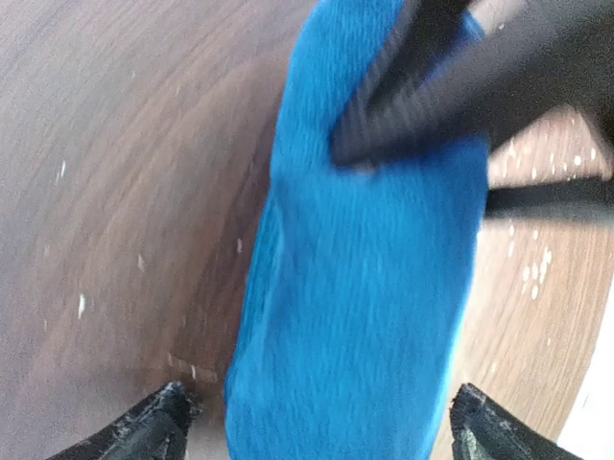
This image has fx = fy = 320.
[request] distance from fingertips to the blue towel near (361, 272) (cm)? Roughly is fine. Leave out the unit.
[reply] 6
